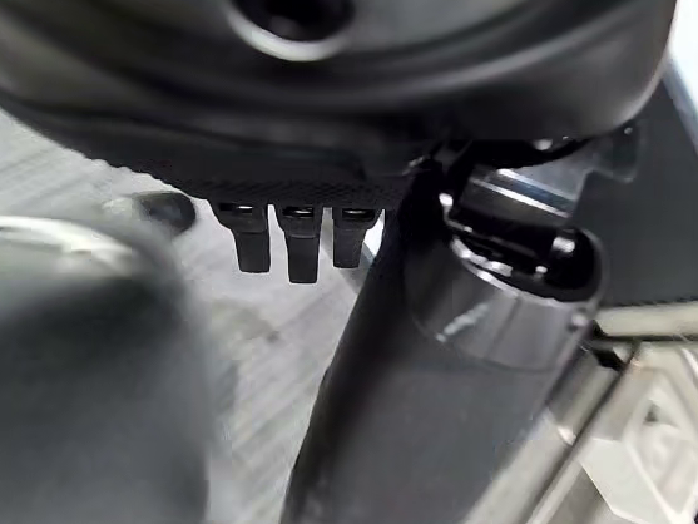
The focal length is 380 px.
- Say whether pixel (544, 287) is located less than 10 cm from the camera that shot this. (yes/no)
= Yes
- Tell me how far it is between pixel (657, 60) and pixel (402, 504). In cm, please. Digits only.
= 9.5
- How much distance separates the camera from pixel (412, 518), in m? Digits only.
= 0.087
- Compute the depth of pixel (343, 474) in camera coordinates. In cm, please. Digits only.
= 8.8
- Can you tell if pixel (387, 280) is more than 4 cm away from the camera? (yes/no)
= Yes
